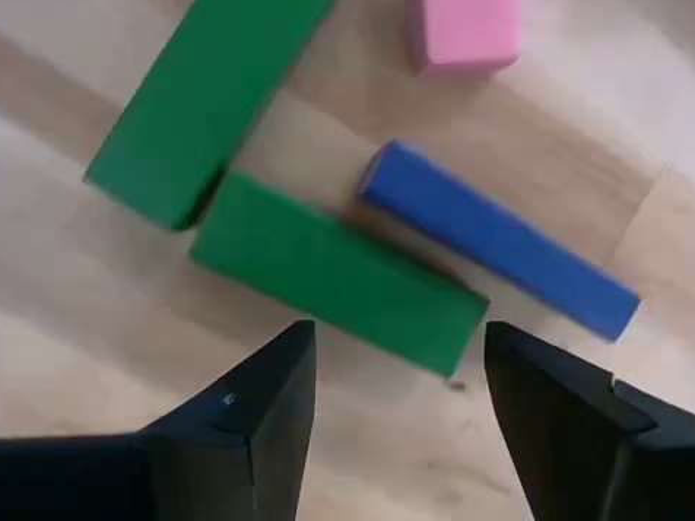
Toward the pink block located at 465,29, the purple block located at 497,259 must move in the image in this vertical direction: up.
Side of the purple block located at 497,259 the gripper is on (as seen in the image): left
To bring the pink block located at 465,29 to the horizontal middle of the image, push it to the left.
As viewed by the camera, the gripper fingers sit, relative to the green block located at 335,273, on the right.
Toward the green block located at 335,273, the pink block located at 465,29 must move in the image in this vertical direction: down.
